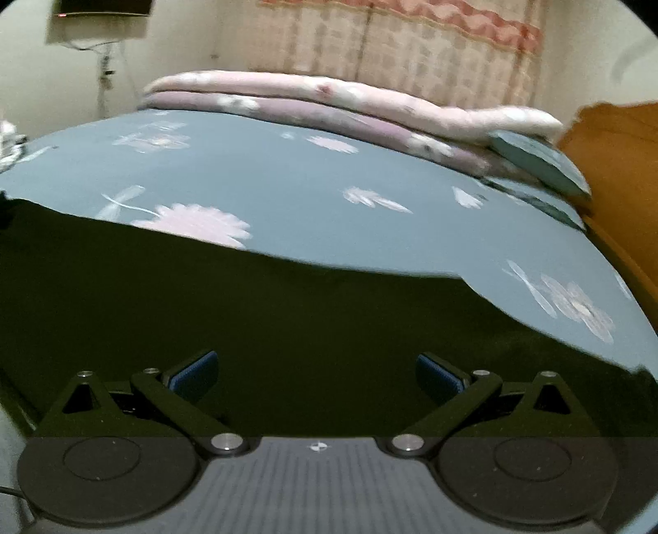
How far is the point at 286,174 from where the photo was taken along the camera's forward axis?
53.6 cm

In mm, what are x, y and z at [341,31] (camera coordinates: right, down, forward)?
(173, -2023, 1847)

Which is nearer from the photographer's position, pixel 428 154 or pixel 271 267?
pixel 271 267

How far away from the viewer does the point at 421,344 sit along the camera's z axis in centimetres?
23.3

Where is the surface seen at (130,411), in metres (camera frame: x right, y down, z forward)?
(-0.059, 0.040, 0.075)

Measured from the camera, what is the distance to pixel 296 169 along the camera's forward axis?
1.845ft

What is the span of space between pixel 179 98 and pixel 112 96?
0.800 metres

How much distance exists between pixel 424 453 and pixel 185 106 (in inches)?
58.39

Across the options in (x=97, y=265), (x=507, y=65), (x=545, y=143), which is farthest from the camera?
(x=507, y=65)

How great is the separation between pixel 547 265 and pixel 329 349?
0.483m

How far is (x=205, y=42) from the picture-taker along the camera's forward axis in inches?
73.00

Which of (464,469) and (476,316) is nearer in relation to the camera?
(464,469)

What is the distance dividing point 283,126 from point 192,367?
1.023 metres

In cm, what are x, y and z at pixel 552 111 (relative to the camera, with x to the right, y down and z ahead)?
(176.5, -130.4, 154.4)

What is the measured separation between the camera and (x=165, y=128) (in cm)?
75.7

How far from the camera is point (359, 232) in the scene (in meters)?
0.393

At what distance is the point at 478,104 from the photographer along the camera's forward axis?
183.8 centimetres

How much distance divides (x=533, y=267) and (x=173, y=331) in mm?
528

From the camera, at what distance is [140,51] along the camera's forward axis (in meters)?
1.347

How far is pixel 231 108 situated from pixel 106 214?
0.954 m

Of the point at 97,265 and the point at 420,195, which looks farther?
the point at 420,195

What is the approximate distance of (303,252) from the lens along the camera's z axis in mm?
333

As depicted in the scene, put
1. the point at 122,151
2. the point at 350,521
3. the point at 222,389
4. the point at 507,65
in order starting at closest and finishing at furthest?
the point at 350,521
the point at 222,389
the point at 122,151
the point at 507,65
